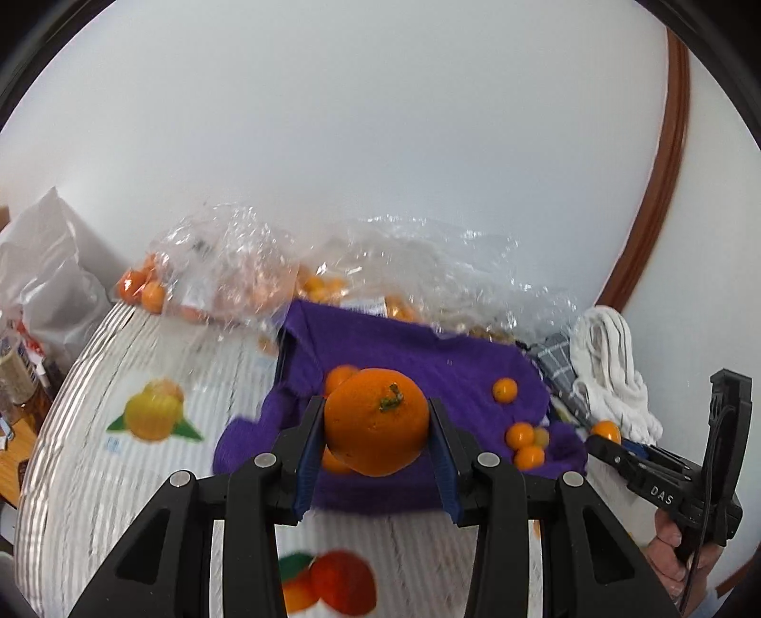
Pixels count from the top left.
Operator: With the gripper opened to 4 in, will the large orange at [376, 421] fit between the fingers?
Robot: yes
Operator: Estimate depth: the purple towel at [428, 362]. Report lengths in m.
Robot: roughly 0.359 m
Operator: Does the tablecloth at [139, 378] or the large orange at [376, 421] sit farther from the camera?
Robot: the tablecloth
